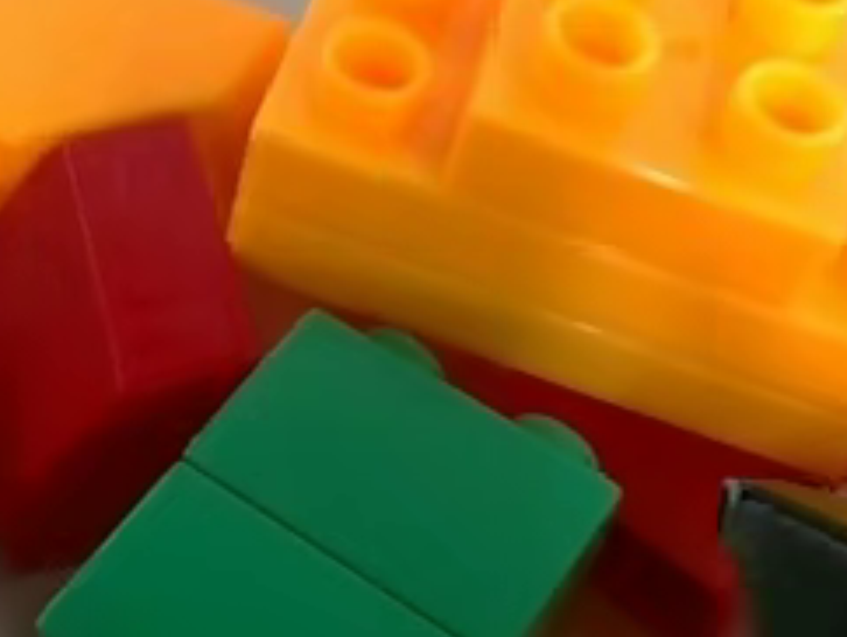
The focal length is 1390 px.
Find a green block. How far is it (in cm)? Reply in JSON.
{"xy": [474, 516], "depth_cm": 10.7}
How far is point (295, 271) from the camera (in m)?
0.126
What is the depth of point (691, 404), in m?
0.121
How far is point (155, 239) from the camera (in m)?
0.120
